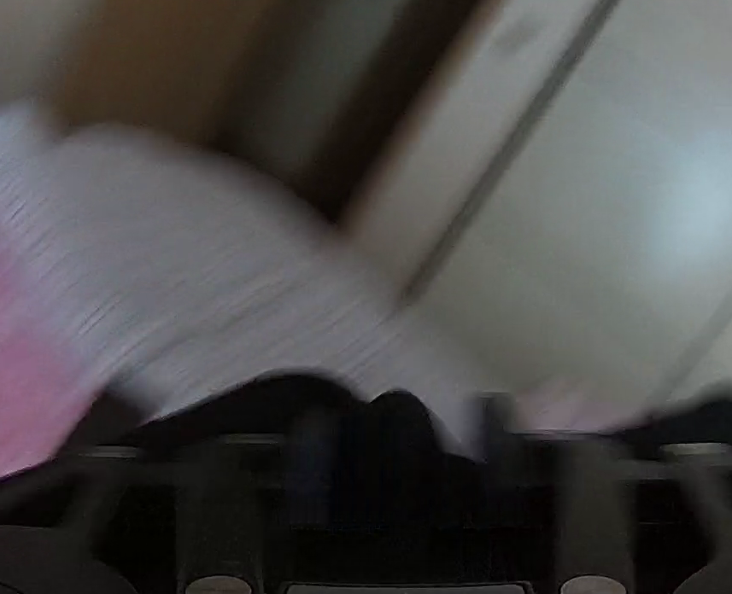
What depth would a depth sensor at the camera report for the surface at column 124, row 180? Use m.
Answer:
1.16
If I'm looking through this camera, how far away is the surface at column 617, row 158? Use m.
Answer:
2.01
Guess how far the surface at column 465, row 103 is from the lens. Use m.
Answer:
2.17
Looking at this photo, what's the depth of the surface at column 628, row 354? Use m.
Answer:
2.05
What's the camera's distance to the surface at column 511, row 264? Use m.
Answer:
2.20
